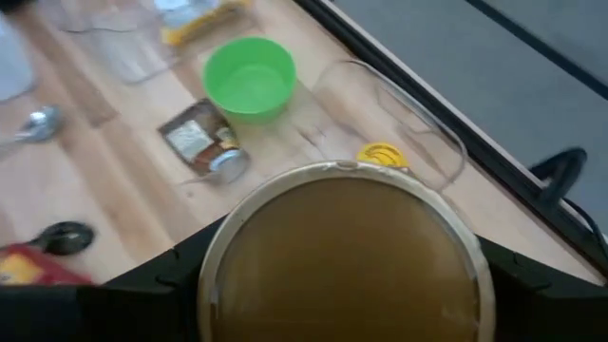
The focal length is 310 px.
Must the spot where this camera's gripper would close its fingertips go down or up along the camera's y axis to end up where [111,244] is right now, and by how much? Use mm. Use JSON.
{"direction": "down", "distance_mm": 66}

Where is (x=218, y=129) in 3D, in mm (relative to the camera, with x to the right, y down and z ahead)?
(-113, -57, 409)

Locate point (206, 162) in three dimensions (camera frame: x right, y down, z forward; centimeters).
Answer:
(-11.6, -1.1, 36.8)

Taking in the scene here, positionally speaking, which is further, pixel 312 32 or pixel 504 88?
pixel 504 88

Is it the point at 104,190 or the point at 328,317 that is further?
the point at 104,190

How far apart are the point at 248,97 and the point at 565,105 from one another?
5.737 feet

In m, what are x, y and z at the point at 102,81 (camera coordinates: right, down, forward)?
(-0.289, -0.131, 0.438)

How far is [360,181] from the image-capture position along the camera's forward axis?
0.06 metres

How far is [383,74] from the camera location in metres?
0.45

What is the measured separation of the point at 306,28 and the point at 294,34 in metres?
0.02

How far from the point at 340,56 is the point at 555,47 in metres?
1.81

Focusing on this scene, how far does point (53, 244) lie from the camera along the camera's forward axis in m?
0.34

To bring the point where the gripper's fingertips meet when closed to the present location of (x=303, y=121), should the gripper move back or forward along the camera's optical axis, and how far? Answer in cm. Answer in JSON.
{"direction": "forward", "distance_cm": 31.4}

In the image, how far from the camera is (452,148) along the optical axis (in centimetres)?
41.4

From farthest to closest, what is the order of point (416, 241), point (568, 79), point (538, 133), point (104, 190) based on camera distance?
point (568, 79), point (538, 133), point (104, 190), point (416, 241)

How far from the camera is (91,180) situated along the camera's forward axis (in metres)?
0.39

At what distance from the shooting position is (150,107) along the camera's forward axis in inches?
16.72

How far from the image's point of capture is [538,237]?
1.221ft

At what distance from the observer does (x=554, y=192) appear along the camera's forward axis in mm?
363

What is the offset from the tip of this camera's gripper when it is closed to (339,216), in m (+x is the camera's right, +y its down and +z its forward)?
(-0.004, -0.010, -0.049)

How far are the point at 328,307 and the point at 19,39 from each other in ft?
2.07

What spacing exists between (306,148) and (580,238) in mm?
345

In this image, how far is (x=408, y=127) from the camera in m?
0.42

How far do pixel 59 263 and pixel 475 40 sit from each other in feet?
6.39

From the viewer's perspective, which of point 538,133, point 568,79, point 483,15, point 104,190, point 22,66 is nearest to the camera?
point 104,190

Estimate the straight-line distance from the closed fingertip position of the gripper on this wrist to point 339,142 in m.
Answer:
0.31
